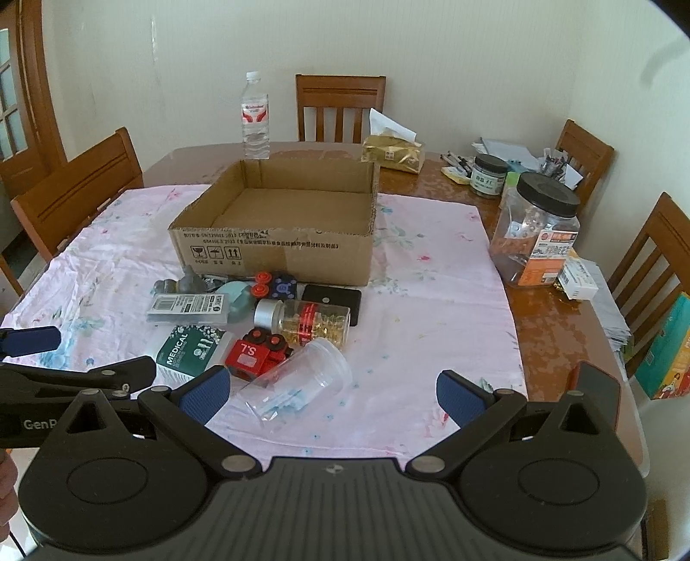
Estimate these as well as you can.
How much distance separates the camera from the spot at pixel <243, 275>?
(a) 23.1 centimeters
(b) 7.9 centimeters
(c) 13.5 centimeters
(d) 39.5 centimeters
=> d
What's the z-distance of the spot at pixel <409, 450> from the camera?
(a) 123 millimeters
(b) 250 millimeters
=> b
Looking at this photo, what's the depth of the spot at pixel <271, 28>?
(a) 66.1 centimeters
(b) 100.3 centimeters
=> b
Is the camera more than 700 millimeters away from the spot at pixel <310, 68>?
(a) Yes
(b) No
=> a
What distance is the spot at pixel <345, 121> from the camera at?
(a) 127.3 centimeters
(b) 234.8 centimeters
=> a
